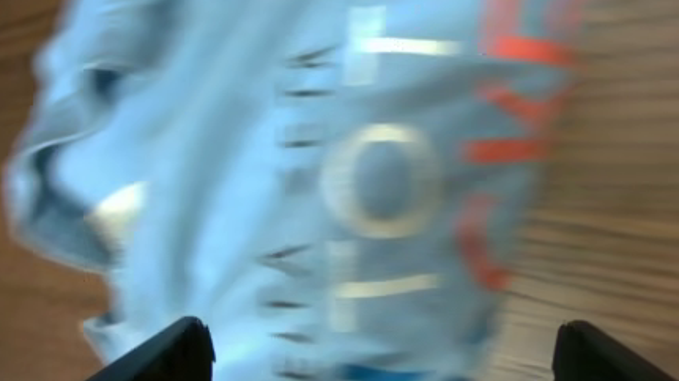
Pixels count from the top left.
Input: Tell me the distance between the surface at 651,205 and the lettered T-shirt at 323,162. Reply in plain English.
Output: It comes to 13 centimeters.
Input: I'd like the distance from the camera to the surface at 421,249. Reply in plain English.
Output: Looks like 17 centimeters.
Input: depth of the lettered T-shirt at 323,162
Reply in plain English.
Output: It's roughly 17 centimeters from the lens.
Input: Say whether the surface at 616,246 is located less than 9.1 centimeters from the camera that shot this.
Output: no
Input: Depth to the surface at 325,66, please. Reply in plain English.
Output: Maybe 17 centimeters.
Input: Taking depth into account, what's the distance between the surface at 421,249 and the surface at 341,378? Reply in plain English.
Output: They're about 5 centimeters apart.
